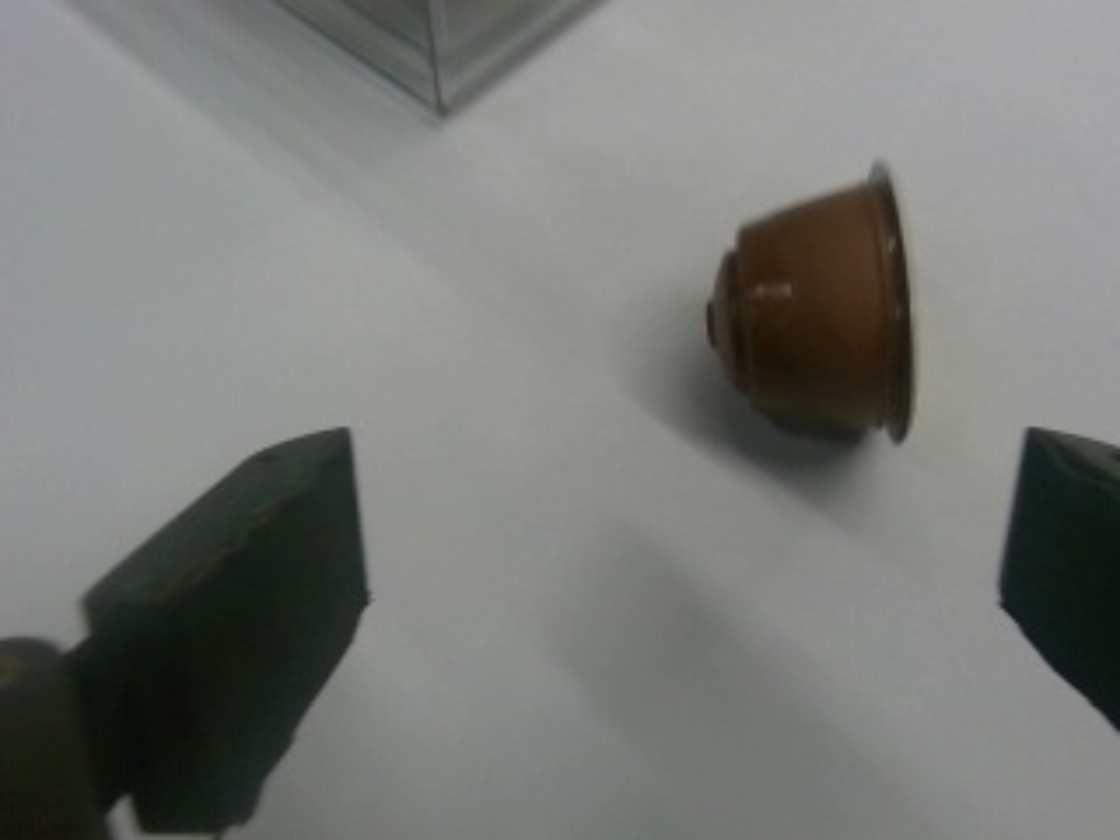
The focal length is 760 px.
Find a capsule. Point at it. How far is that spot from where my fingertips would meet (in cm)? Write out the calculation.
Where the fingertips would meet: pixel (674, 463), depth ≈ 11.2 cm
Capsule: pixel (820, 313), depth ≈ 13.5 cm
Ahead = object depth - fingertip depth = 13.5 - 11.2 = 2.3 cm
Right of the fingertips ≈ 2.8 cm
Down from the fingertips ≈ -2.5 cm
Distance = sqrt(ahead^2 + right^2 + down^2) = sqrt(2.3^2 + 2.8^2 + (-2.5)^2) = 4.4 cm
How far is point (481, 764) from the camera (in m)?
0.13
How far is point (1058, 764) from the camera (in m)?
0.14
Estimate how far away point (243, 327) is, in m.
0.16
